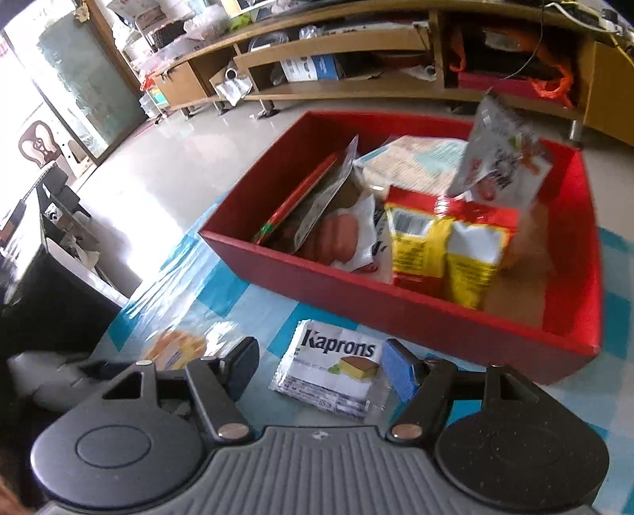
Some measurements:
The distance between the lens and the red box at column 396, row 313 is 16.5cm.
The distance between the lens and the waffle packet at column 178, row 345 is 21.2cm.
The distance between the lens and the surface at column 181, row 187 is 100.1cm.
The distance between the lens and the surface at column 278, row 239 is 23.1cm.
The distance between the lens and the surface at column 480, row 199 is 13.7cm.
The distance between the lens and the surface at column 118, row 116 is 189.8cm.
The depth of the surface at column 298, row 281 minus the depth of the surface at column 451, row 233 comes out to 5.7cm.
